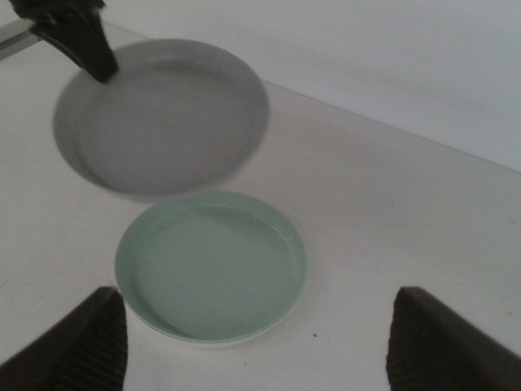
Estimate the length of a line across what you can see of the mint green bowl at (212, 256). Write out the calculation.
True size: about 18.4 cm
Edges: (115, 268), (306, 268)
Size in pixels = 306 - 115 = 191 px
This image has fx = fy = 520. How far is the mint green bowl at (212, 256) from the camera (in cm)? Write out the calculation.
Distance from the camera = focal length * true size / size in pixels = 520 * 18.4 / 191 = 50.1 cm
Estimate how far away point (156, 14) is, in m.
0.84
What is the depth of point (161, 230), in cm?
55.7
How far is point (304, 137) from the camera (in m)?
0.69
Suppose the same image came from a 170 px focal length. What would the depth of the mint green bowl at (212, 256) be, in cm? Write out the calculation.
Distance from the camera = focal length * true size / size in pixels = 170 * 18.4 / 191 = 16.4 cm
